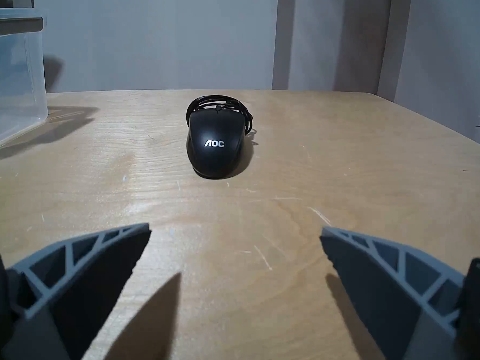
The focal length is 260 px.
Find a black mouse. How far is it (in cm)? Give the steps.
Location: (220, 120)
Opposite edges: (187, 136), (244, 136)
Span in the image = 244 - 187 = 57 px
Actual span ≈ 5.3 cm
Depth = focal length · actual span / span in the image = 260 · 5.3 / 57 = 24.2 cm
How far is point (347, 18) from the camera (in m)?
1.489
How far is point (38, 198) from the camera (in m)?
0.196
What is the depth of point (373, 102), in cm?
51.7
